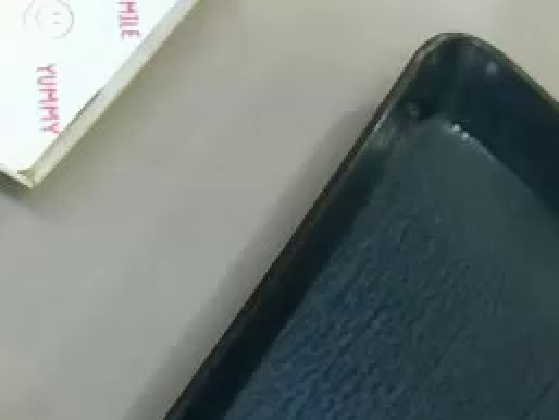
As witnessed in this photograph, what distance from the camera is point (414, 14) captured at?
0.322 meters

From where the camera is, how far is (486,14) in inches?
13.23

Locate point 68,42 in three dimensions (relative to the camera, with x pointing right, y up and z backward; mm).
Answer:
(-73, 61, -271)

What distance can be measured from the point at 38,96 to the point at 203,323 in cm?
9.6

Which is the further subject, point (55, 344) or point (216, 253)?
point (216, 253)

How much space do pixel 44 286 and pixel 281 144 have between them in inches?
3.87

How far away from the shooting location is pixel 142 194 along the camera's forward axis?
0.264 m

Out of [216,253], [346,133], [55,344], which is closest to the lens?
[55,344]

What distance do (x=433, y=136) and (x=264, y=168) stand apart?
0.230 feet

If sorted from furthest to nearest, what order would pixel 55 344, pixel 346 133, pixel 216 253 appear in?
pixel 346 133 > pixel 216 253 > pixel 55 344

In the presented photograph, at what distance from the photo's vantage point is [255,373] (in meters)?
0.254

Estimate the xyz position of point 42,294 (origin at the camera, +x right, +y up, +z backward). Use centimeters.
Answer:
(-7.6, -2.7, -24.4)

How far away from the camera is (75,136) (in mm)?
262

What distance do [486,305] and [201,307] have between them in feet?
0.354

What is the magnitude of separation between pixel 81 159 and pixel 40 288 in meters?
0.046

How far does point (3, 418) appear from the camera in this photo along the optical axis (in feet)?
0.755

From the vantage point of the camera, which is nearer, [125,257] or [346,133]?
[125,257]

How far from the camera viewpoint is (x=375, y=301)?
0.275m

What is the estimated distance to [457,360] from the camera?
0.280 meters

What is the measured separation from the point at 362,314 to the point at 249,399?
0.050 meters

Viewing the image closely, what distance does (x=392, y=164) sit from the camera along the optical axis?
29.2 cm

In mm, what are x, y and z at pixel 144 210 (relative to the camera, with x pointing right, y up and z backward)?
(-45, 0, -263)
